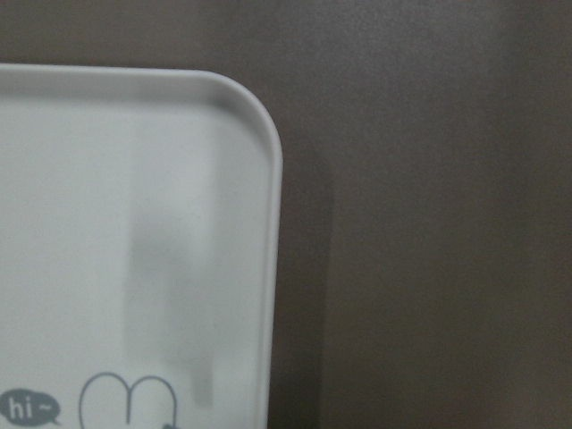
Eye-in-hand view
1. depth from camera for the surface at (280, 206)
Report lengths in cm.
16.6
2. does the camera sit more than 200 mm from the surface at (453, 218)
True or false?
false
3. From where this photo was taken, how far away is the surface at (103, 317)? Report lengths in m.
0.169
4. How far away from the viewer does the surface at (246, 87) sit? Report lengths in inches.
6.5
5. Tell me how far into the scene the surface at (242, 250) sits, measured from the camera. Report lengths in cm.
16.4
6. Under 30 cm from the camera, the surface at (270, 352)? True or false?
true
